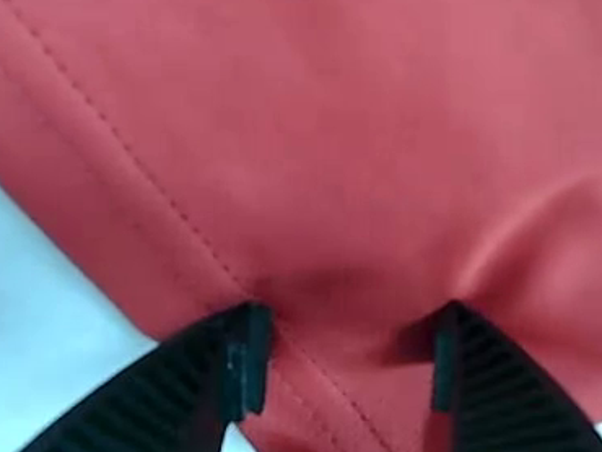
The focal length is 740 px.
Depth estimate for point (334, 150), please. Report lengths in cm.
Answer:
12.6 cm
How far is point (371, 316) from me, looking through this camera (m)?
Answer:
0.140 m
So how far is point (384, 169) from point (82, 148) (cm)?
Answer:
5.1 cm
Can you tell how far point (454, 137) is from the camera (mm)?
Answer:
126 mm
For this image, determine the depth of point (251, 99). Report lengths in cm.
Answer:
12.1 cm
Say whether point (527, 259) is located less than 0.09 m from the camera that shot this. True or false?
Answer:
false
